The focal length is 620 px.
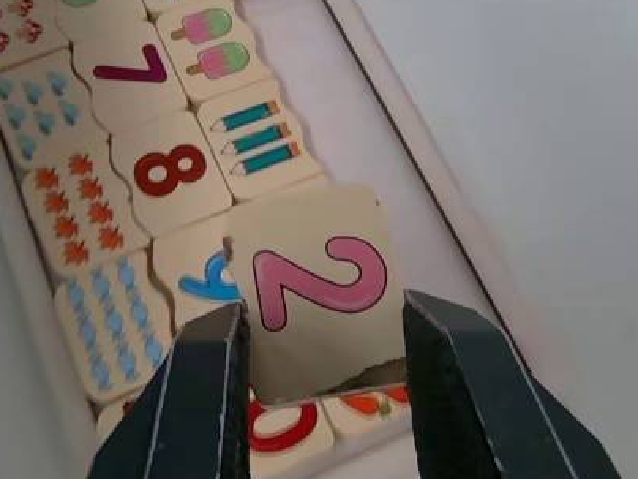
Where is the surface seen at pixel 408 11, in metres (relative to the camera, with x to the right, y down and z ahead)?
(0.030, -0.077, 0.218)

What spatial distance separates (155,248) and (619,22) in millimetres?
177

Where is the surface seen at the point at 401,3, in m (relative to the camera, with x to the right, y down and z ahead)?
(0.028, -0.080, 0.219)

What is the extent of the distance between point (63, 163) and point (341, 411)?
10.8 cm

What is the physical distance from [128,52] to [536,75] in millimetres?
133

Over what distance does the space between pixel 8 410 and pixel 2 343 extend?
19mm

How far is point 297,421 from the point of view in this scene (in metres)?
0.159

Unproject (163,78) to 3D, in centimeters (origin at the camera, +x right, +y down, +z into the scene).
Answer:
(-4.9, -5.0, 19.3)

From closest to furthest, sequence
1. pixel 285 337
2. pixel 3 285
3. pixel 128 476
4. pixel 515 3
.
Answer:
pixel 128 476
pixel 285 337
pixel 3 285
pixel 515 3

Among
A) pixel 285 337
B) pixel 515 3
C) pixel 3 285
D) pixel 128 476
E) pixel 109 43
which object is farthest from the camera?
pixel 515 3

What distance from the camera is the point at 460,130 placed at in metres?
0.203

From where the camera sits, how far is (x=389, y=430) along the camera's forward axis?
0.163 metres

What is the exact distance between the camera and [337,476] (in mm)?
158

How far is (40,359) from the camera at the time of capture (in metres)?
0.160

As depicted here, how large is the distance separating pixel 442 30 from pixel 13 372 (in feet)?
0.569

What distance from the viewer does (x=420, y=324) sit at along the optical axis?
90 millimetres

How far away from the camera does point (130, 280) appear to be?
168 mm

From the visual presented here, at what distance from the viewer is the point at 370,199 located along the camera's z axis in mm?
109

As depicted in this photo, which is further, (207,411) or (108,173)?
(108,173)

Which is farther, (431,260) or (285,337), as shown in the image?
(431,260)

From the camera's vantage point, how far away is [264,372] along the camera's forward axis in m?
0.094

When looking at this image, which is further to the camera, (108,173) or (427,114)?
(427,114)

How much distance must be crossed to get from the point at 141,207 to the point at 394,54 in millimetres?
98
